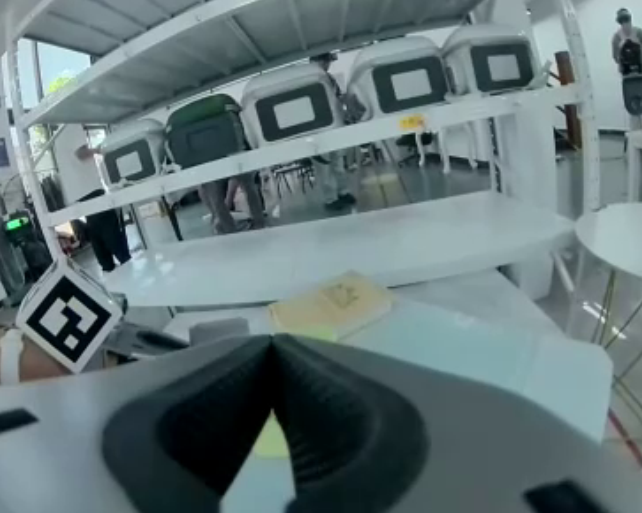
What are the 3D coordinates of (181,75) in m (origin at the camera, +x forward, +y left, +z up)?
(0.847, 0.574, 0.754)

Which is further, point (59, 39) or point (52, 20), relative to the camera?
point (59, 39)

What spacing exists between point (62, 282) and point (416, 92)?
0.916 m

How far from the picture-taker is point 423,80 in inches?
27.51

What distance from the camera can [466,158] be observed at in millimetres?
3382

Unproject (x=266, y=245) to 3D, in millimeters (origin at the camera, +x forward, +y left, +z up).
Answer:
(1139, 235, 46)

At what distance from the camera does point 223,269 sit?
963 millimetres

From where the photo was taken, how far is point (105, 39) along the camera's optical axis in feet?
2.637

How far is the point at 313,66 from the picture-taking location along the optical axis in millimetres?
722

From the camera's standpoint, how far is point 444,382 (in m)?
0.075

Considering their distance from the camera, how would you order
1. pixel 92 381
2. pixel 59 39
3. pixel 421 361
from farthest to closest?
pixel 59 39 > pixel 421 361 > pixel 92 381

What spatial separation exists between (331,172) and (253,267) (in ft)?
7.261

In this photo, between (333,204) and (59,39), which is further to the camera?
(333,204)

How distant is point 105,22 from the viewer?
2.207 ft

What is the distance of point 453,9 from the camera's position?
822mm

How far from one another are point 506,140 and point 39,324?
1566 mm

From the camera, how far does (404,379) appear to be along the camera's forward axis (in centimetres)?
7.9

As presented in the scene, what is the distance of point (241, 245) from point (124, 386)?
1.179 metres

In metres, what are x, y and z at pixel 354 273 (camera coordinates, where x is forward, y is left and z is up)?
(0.657, -0.081, -0.041)

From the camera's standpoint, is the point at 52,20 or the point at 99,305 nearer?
the point at 99,305

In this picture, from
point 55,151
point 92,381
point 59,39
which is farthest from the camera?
point 55,151

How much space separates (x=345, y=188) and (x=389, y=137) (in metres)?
2.492

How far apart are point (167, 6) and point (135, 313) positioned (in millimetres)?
1839
